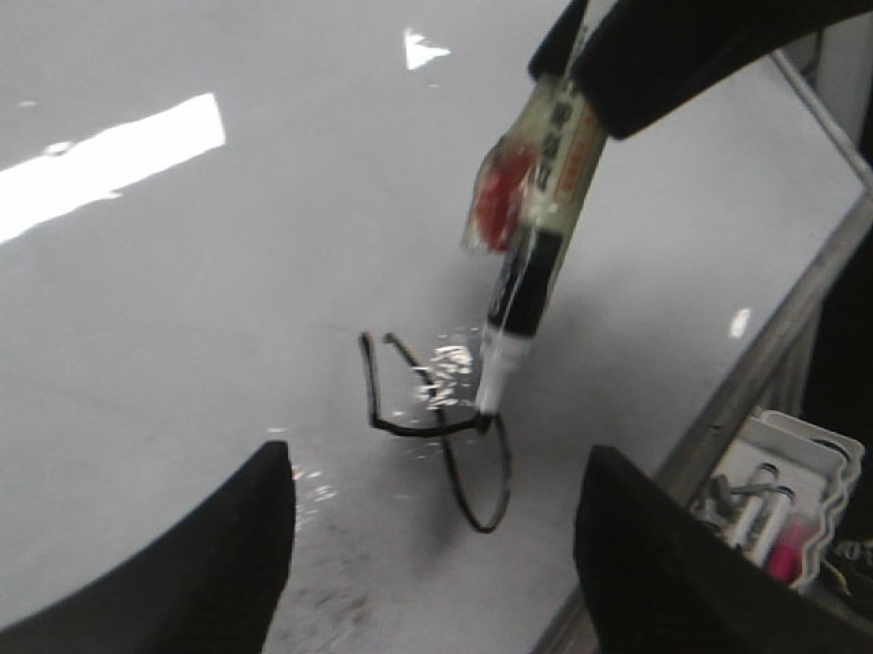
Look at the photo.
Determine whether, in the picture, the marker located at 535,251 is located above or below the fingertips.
Above.
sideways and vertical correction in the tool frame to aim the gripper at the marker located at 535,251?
2.5 cm to the right, 2.5 cm up.
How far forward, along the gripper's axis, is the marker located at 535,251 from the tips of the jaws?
About 6.1 cm.
